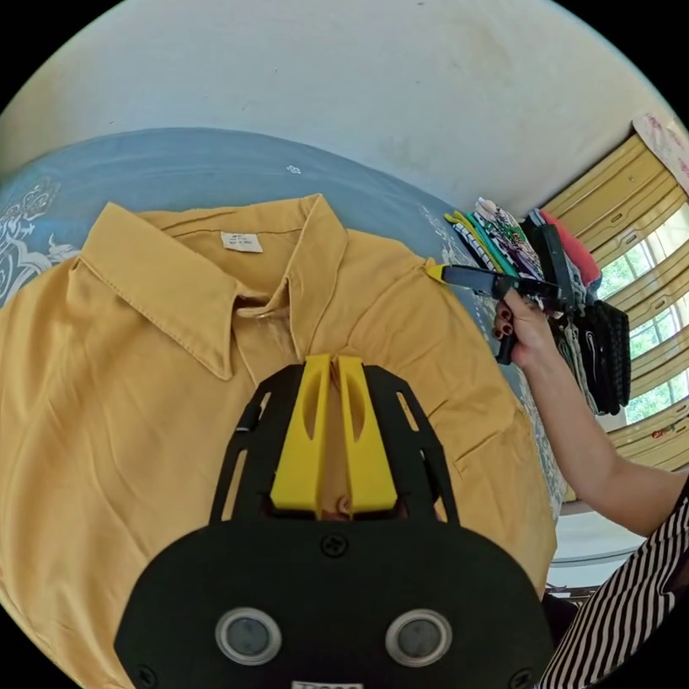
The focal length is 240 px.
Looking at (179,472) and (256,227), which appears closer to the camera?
(179,472)

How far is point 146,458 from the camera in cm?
10.6

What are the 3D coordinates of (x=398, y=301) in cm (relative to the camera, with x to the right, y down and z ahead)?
(6.7, -5.3, 28.8)

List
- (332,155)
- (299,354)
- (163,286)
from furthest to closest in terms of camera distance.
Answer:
(332,155) > (299,354) > (163,286)

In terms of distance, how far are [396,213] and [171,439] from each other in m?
0.545

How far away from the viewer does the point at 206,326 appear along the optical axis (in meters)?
0.153

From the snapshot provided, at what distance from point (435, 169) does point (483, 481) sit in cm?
87.8

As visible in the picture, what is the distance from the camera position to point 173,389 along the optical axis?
132 millimetres

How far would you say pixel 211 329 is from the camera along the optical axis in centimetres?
15.5

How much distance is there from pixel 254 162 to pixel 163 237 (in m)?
0.280

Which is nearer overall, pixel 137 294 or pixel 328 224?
pixel 137 294

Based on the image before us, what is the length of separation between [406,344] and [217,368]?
0.649 feet

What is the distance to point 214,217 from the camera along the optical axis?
22.1 cm

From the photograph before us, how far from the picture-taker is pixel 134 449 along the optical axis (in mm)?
103

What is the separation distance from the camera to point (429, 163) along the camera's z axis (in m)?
0.624

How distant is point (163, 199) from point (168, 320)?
196 mm

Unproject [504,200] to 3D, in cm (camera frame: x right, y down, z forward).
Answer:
(82.2, -76.0, 94.7)

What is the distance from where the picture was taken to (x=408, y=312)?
0.291 meters

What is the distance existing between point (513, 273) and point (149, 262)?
792mm

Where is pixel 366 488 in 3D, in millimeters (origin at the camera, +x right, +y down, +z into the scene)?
(7, 42, 61)

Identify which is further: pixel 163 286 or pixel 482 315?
pixel 482 315

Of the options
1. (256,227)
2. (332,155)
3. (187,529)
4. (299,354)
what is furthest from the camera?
(332,155)

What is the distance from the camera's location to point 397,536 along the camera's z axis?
4.4 cm
